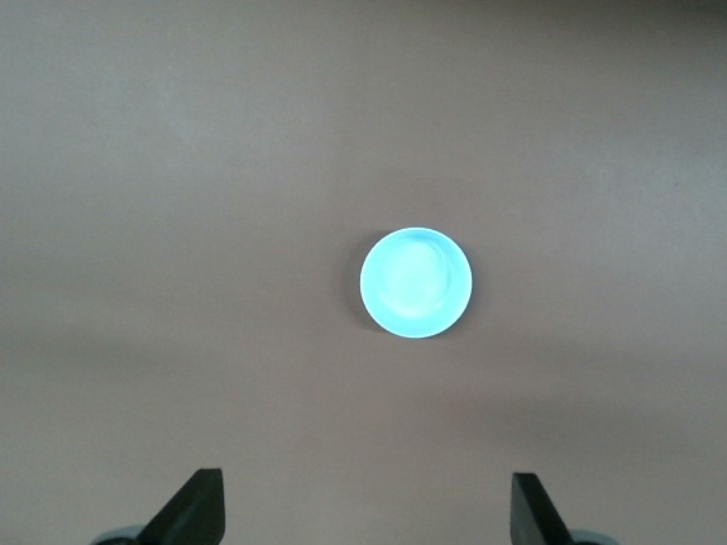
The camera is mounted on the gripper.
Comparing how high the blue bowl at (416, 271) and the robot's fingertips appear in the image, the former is higher.
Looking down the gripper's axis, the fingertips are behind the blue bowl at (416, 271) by 0.409 m.
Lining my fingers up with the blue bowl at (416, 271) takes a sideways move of 0.029 m right.
